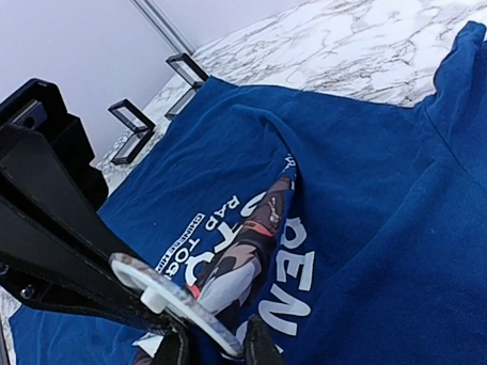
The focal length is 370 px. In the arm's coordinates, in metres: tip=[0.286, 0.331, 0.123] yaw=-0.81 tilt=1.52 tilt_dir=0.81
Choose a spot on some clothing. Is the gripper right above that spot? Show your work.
Clothing: pixel (406, 279)
Spot straight below the gripper: below the image
Error right in the image ≈ 0.048 m
Error up in the image ≈ 0.047 m
Image right, in the arm's axes = (cos(yaw), sin(yaw)) = (cos(-0.81), sin(-0.81)) = (0.689, -0.724)
Image up, in the arm's axes = (-sin(yaw), cos(yaw)) = (0.724, 0.689)
Move = error right × image right + error up × image up = 0.048 × (0.689, -0.724) + 0.047 × (0.724, 0.689) = (0.067, -0.002) m
Goal = tip + move = (0.286, 0.331) + (0.067, -0.002) = (0.353, 0.329) m
Distance to move = √(0.067² + (-0.002)²) = 0.067 m
Lined up (within 0.02 m)? 0.067 ≥ 0.02, so no
